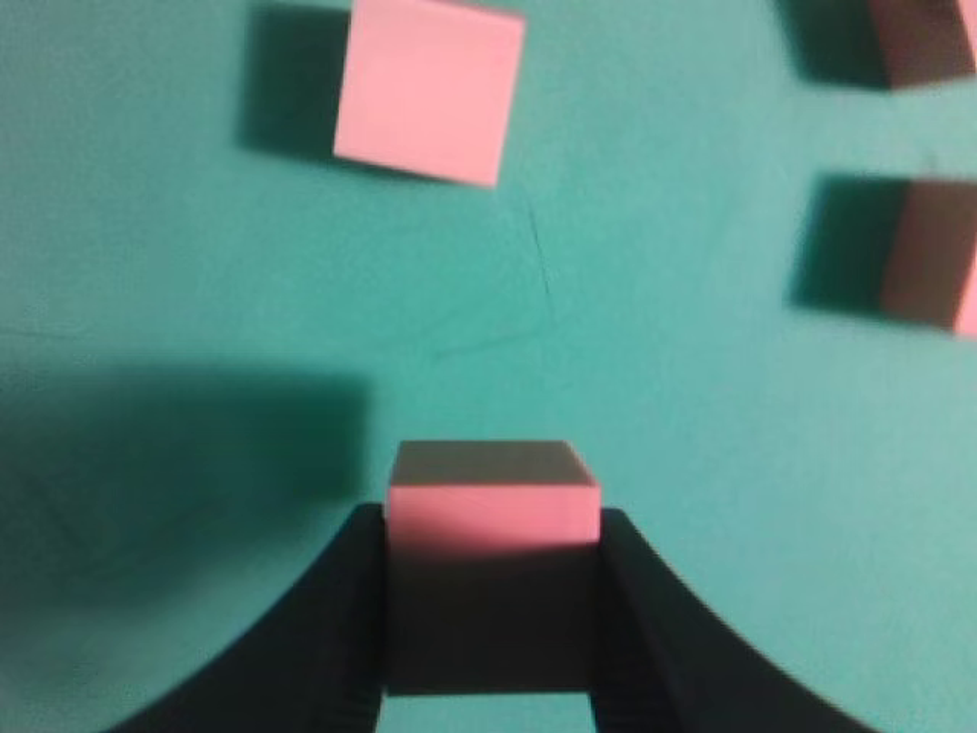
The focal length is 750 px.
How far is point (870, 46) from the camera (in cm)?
16.2
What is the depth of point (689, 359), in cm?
17.7
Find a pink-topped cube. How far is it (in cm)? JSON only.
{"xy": [931, 275], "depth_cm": 15.8}
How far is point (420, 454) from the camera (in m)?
0.121
